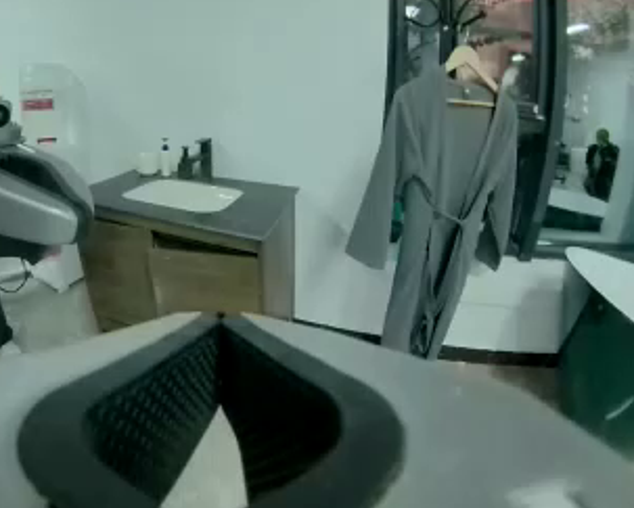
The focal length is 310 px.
Tell me how far into the scene the point at 344,258 sits, measured from the camera. Roughly is fine.
It's roughly 1340 millimetres from the lens.
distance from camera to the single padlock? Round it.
I can't see the single padlock here.
dist the robe seen at 446,203 to the point at 178,40? Roughly is fine.
My estimate is 1143 millimetres.
